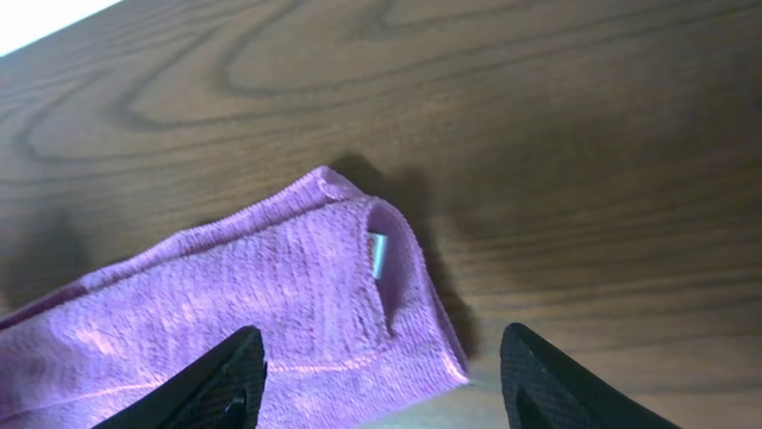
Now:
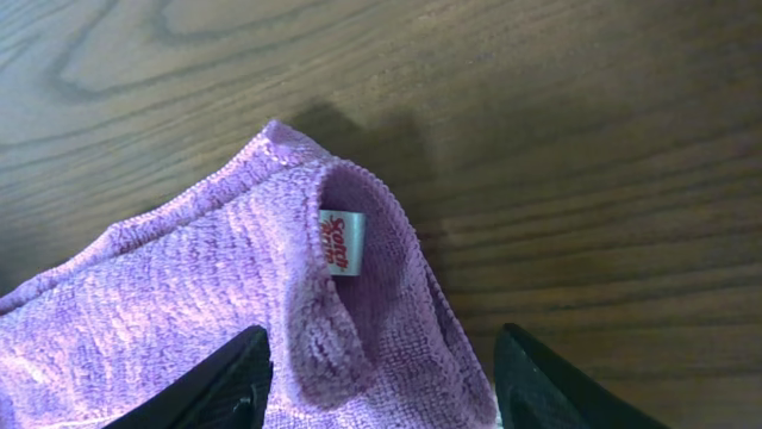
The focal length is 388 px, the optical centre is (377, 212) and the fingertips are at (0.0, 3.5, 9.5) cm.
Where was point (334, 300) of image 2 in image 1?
[373, 289]
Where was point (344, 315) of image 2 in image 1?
[378, 299]
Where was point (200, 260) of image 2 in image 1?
[263, 261]
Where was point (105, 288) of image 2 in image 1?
[181, 279]
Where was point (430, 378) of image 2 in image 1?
[428, 346]
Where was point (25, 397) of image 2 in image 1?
[90, 365]
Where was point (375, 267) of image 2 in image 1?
[392, 274]
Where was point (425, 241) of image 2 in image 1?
[427, 258]
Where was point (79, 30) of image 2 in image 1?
[148, 72]
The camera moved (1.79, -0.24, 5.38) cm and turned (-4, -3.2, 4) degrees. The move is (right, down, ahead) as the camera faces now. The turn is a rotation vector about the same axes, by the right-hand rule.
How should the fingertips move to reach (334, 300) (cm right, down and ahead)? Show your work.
Match in image 1: (373, 289)
Lens distortion: small
Without the rotation = (373, 289) rotated by (4, 3.2, -4) degrees = (399, 261)
Parallax in x = 399 - 334 = 65 px
Pixels from centre = 399 - 377 = 22 px
Depth = (focal length * move right - pixels from centre * move ahead) / parallax = (388 * 1.79 - 22 * 5.38) / 65 = (694.52 - 118.36) / 65 = 576.16 / 65 = 8.9 cm
Right of the camera = (x - centre x) * depth / focal length = (334 - 377) * 8.9 / 388 = -1.0 cm
Down from the camera = (y - centre y) * depth / focal length = (300 - 212) * 8.9 / 388 = 2.0 cm
From the fingertips = (right, down, depth) - fingertips = (-1.0, 2.0, 8.9) - (0.0, 3.5, 9.5) = (-1.0, -1.5, -0.6) cm
Between the fingers? maybe
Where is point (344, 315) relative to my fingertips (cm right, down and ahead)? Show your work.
Match in image 1: (378, 299)
Lens distortion: small
Without the rotation = (378, 299) rotated by (4, 3.2, -4) degrees = (405, 270)
Parallax in x = 405 - 344 = 61 px
Pixels from centre = 405 - 377 = 28 px
Depth = (focal length * move right - pixels from centre * move ahead) / parallax = (388 * 1.79 - 28 * 5.38) / 61 = (694.52 - 150.64) / 61 = 543.88 / 61 = 8.9 cm
Right of the camera = (x - centre x) * depth / focal length = (344 - 377) * 8.9 / 388 = -0.8 cm
Down from the camera = (y - centre y) * depth / focal length = (315 - 212) * 8.9 / 388 = 2.4 cm
From the fingertips = (right, down, depth) - fingertips = (-0.8, 2.4, 8.9) - (0.0, 3.5, 9.5) = (-0.8, -1.1, -0.6) cm
Between the fingers? maybe
